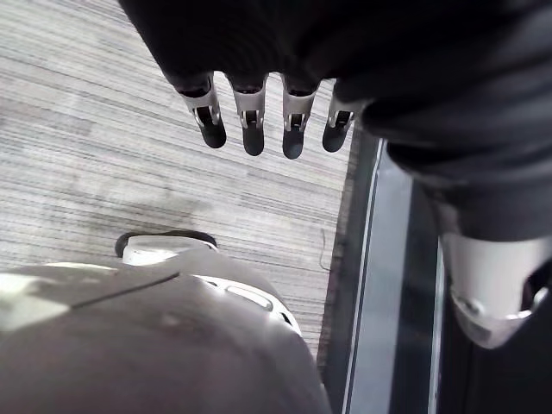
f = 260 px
Along the camera's viewing axis, pixel (180, 105) is 571 mm out.
The z-distance from the camera to pixel (512, 367) is 525 mm.
Looking at pixel (239, 312) and pixel (63, 197), the one further back is pixel (63, 197).
